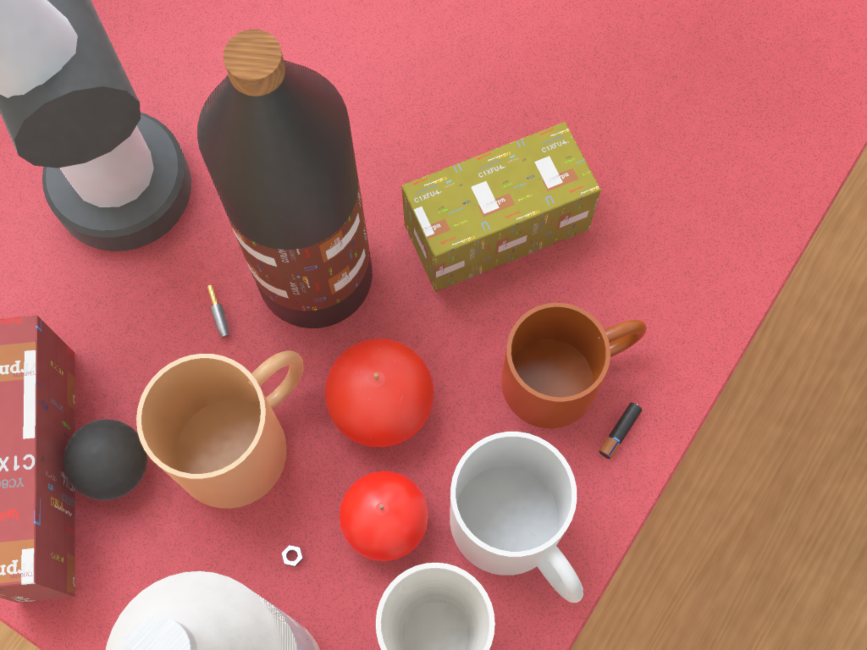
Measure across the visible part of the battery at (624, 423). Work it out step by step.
Actual span ≈ 4.6 cm
Opposite edges: (603, 456), (637, 404)
Apparent span = √((637 − 603)² + (456 − 404)²) = 62 px
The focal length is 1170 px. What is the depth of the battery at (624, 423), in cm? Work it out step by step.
Distance = focal length × actual span / apparent span = 1170 × 4.6 / 62 = 86.8 cm
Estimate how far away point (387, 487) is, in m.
0.789
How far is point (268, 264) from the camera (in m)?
0.767
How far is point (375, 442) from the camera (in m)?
0.810
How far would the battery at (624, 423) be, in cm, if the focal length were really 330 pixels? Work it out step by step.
Distance = focal length × actual span / apparent span = 330 × 4.6 / 62 = 24.5 cm
